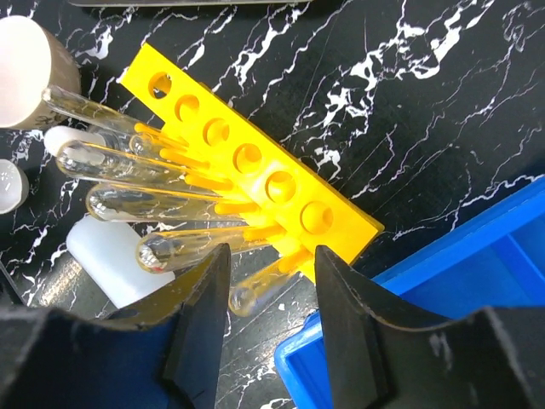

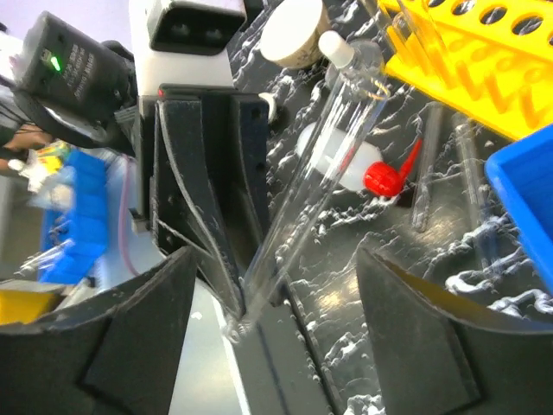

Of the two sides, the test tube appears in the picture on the right.
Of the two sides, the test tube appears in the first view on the left.
